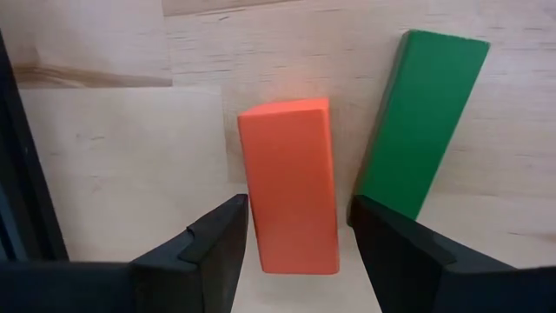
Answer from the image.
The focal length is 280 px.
which way to nudge the arm for the green block @ (426, 122), left or right
right
What is the separation between the fingertips and the orange-red bar @ (291, 182), in inches?
1 inch
How far off is the green block @ (426, 122) from whoever took this picture, in inches?
4 inches
